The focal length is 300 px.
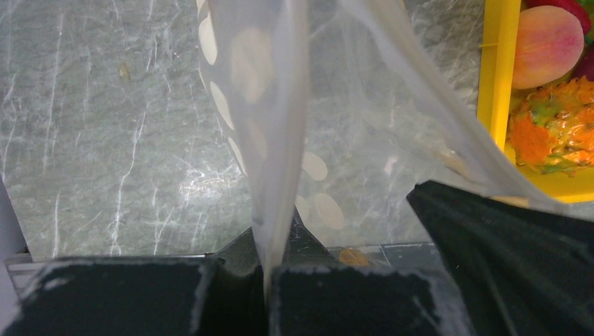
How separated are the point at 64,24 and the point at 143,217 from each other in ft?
0.802

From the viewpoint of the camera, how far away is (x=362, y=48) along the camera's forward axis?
34.7cm

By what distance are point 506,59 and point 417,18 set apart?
10.4 centimetres

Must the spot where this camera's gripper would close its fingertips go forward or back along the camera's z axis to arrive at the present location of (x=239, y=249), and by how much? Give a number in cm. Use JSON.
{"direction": "back", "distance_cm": 6.4}

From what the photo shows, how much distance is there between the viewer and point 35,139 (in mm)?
373

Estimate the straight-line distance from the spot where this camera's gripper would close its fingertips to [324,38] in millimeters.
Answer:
258

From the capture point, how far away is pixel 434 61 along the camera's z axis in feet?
1.167

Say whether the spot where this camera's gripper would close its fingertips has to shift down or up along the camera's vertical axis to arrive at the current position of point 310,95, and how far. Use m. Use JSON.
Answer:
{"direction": "up", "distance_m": 0.107}

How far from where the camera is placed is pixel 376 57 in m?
0.351

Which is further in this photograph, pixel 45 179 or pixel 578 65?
pixel 45 179

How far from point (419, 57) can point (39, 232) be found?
54.8 centimetres

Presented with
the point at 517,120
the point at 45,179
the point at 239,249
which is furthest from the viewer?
the point at 45,179

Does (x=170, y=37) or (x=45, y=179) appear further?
(x=45, y=179)

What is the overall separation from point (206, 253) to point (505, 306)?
0.389 m

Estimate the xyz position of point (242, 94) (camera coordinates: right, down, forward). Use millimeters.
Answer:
(-64, -89, 356)

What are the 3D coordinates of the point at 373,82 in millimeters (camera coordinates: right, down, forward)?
(92, -104, 360)

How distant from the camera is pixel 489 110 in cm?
34.1

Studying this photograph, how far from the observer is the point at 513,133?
340 mm

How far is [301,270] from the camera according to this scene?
0.112 ft

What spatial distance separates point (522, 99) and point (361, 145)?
18.9 cm

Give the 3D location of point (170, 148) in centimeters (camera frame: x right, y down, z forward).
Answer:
(-15.9, -2.7, 38.1)

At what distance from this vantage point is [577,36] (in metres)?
0.288

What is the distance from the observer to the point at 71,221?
409mm

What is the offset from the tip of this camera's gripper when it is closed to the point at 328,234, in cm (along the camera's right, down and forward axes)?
(5.2, 7.4, 27.7)

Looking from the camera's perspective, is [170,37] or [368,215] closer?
[170,37]

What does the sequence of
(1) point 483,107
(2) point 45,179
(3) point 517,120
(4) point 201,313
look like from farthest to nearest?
(2) point 45,179 > (1) point 483,107 > (3) point 517,120 > (4) point 201,313

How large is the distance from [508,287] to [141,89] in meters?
0.387
